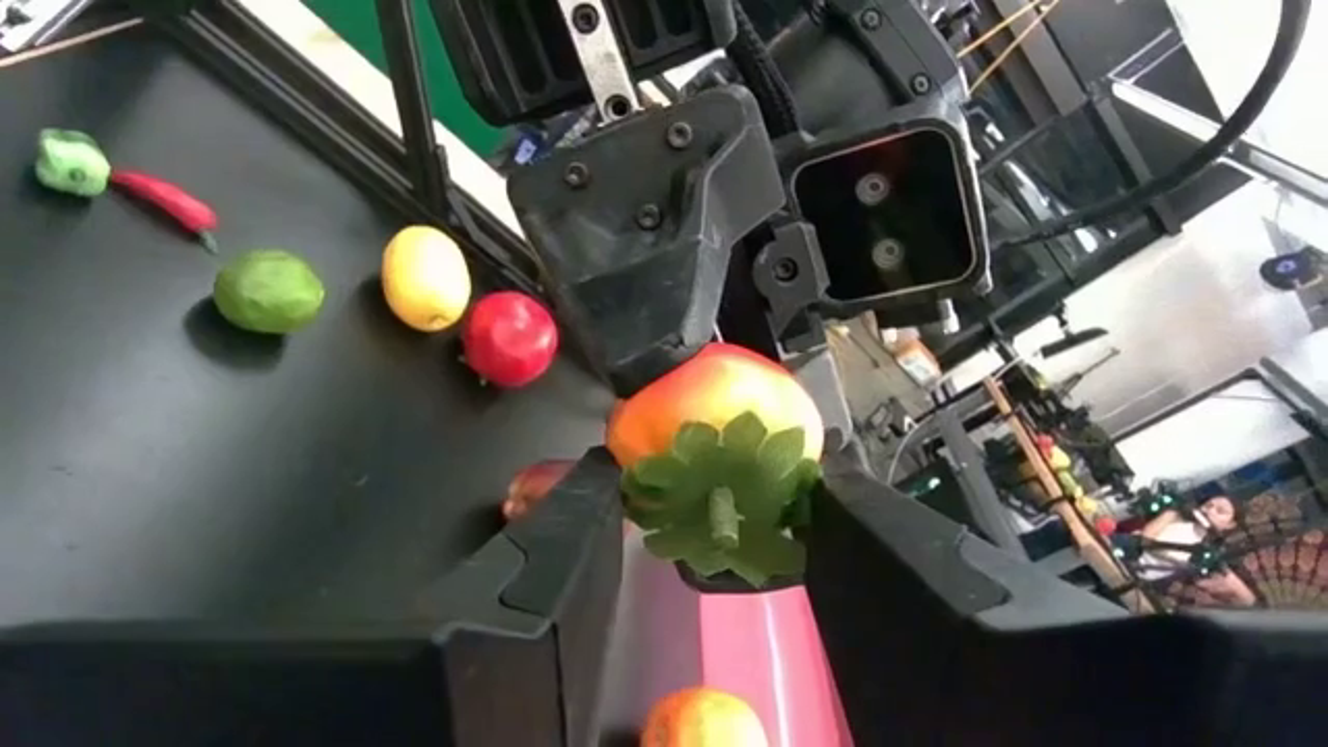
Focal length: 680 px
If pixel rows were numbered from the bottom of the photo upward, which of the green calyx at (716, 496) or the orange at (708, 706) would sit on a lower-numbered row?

the orange

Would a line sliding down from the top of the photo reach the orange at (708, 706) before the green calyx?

no

